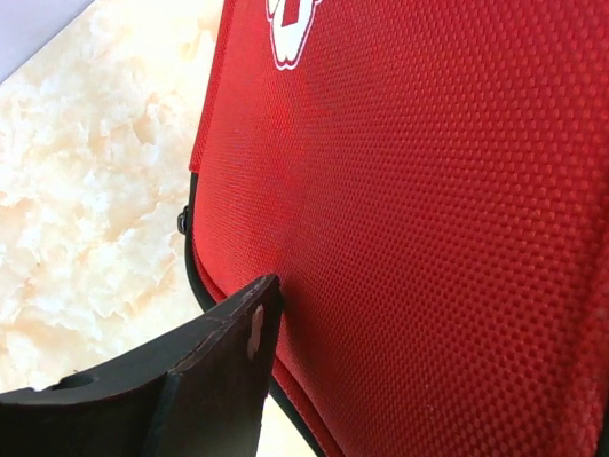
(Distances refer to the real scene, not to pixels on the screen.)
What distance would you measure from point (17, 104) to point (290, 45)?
0.978 ft

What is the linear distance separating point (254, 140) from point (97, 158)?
227 millimetres

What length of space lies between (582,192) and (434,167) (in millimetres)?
32

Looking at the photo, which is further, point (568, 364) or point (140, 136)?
point (140, 136)

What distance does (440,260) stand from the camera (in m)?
0.091

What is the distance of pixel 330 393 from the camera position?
12.4cm

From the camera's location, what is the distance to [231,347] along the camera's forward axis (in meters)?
0.106

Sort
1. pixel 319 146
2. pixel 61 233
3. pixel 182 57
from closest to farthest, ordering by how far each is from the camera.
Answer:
pixel 319 146, pixel 182 57, pixel 61 233

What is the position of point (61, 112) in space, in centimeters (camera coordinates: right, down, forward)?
(-16.8, -8.1, 37.5)

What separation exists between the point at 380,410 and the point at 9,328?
38.7 cm

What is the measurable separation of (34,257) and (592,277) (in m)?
0.406

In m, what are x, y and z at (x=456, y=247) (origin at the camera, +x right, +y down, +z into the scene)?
(0.028, 0.004, 0.088)

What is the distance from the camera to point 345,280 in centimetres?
12.0

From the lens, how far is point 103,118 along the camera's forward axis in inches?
14.39

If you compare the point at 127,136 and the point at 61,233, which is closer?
the point at 127,136

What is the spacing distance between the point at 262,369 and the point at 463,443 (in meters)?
0.061

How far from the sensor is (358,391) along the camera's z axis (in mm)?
112

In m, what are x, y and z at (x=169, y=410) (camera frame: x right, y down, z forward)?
(-0.020, 0.027, 0.077)

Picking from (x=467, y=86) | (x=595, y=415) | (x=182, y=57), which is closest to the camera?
(x=595, y=415)

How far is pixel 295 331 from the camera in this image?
0.468 ft

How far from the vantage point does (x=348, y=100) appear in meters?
0.126

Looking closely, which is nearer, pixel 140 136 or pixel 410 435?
pixel 410 435

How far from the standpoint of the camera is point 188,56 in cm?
34.2
